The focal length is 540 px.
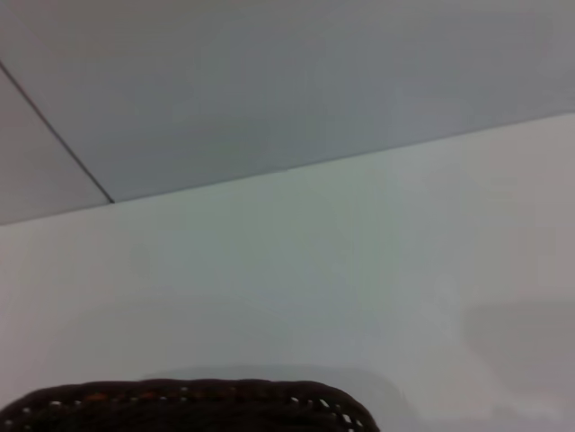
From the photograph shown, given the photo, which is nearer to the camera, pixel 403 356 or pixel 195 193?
pixel 403 356

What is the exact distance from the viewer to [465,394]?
31.7 cm

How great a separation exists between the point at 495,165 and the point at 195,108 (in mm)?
223

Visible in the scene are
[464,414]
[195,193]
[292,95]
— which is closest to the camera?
[464,414]

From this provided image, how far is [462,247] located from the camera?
0.37 m

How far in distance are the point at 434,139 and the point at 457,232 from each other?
0.09 metres

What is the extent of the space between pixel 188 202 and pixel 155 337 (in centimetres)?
11.7

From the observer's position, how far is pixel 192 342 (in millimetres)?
373

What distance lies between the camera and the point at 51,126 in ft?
1.26

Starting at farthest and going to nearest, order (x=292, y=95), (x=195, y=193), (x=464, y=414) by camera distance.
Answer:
(x=195, y=193) > (x=292, y=95) > (x=464, y=414)

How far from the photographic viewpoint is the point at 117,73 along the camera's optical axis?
1.151ft

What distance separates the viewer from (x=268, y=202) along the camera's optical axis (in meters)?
0.43

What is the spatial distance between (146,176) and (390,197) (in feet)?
0.63

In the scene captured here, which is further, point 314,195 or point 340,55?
point 314,195

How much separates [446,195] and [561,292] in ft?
0.34

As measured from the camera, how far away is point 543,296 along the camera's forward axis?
341 mm

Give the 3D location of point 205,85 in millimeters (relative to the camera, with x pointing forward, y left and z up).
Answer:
(364, 59, 88)

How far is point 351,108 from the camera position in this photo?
1.297 feet

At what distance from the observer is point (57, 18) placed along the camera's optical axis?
0.32 meters

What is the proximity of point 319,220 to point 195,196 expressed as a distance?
110 mm

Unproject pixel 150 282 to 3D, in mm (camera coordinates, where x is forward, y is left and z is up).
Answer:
(410, 108, -49)

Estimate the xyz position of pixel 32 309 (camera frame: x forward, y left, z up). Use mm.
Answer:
(419, 199, -70)
